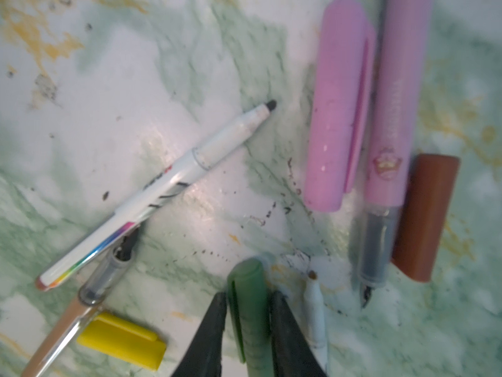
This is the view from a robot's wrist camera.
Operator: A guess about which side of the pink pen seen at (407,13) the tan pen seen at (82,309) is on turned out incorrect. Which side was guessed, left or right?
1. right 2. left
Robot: 1
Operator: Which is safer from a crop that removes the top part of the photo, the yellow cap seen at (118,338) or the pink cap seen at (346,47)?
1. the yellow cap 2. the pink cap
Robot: 1
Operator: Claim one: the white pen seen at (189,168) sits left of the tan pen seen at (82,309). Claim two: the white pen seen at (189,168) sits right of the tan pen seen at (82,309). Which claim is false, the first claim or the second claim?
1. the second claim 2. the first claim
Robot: 2
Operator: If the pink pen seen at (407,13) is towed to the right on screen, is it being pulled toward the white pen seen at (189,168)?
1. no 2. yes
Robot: 1
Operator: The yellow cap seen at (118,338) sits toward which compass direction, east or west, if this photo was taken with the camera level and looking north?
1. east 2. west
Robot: 2
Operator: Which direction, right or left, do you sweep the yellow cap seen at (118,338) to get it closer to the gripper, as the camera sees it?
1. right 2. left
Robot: 1
